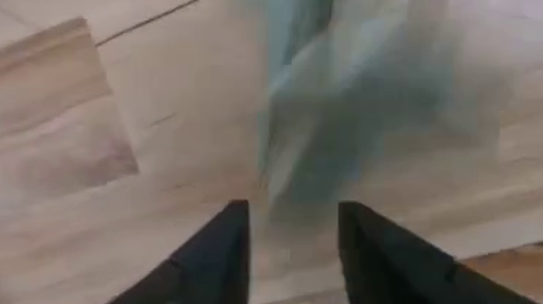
depth at the point at (7,120) = 5 in
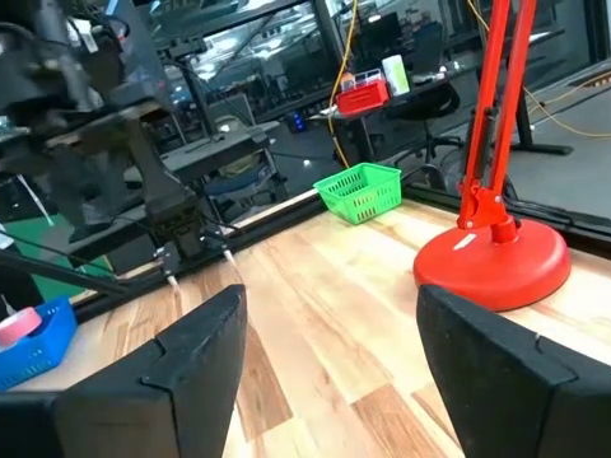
depth at the point at (234,40) = 138 in
